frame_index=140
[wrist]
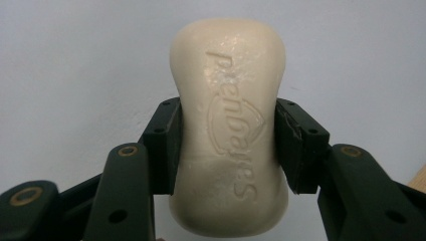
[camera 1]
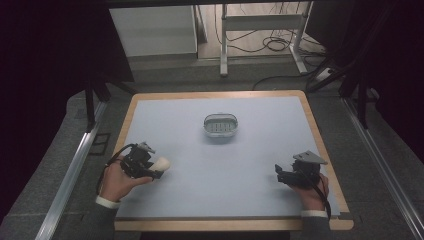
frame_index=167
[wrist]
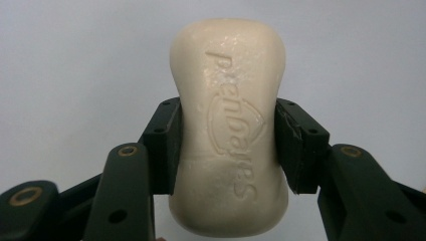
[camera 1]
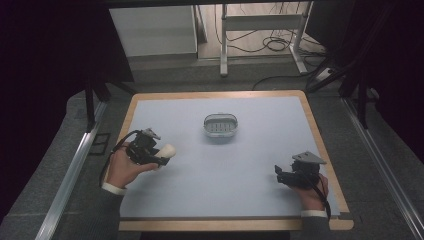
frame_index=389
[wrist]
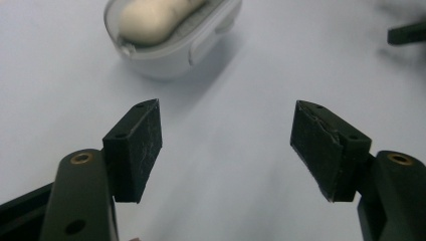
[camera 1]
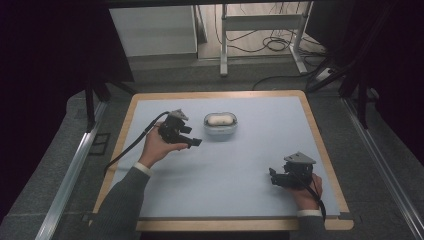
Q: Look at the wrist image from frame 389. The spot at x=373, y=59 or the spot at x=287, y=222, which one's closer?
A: The spot at x=287, y=222 is closer to the camera.
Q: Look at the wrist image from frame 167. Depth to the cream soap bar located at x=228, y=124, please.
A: Roughly 8.6 cm from the viewpoint.
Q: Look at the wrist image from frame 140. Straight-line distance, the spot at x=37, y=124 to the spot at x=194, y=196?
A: Looks like 13.0 cm.
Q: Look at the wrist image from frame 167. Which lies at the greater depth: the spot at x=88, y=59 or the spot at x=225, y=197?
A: The farther one is the spot at x=88, y=59.
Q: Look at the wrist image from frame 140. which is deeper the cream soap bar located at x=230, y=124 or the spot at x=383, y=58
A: My answer is the spot at x=383, y=58.
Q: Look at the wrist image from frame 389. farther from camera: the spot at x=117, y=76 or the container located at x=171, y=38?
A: The spot at x=117, y=76 is the farther one.
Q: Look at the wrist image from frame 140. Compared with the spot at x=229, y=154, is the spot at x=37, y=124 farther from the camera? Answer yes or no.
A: yes
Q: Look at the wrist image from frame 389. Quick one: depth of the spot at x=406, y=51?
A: Somewhere near 28.1 cm.
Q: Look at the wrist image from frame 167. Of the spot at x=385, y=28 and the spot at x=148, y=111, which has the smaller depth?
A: The nearer one is the spot at x=148, y=111.
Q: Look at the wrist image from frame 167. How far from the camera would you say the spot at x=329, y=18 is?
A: About 21.1 cm from the camera.
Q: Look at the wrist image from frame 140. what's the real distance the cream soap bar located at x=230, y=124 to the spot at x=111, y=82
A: Estimated: 10.8 cm.
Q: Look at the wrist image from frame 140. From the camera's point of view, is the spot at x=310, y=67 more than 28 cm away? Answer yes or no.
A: no
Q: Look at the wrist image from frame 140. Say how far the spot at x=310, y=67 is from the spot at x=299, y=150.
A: roughly 11.2 cm
